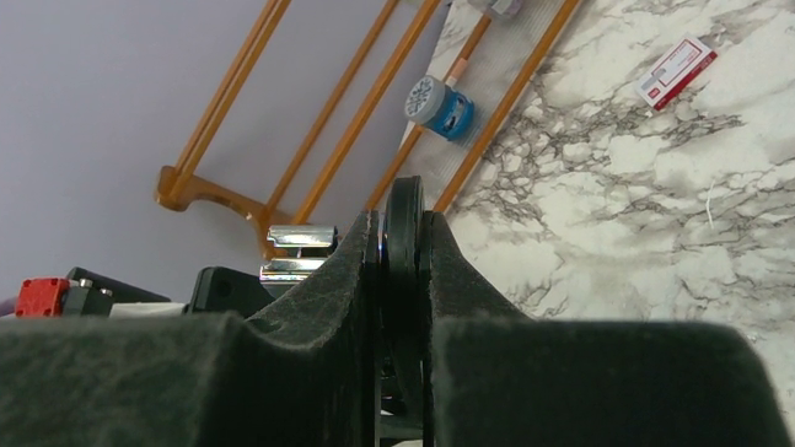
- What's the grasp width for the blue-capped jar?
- About 0.058 m, judging by the image.
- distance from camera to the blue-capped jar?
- Looks like 0.680 m.
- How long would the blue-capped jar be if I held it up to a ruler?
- My estimate is 0.087 m.
